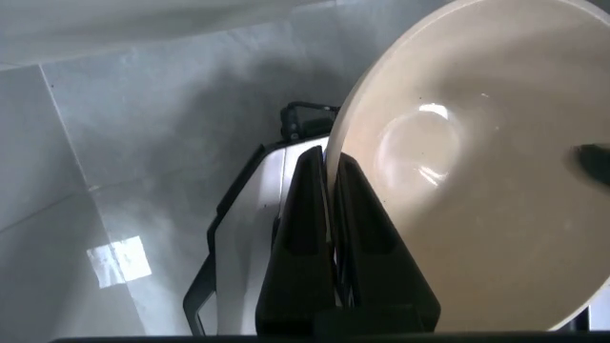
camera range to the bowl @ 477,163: 16.2 cm
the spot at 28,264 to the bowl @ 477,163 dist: 53.8 cm
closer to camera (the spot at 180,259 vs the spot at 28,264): The spot at 28,264
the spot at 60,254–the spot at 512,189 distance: 59.7 cm
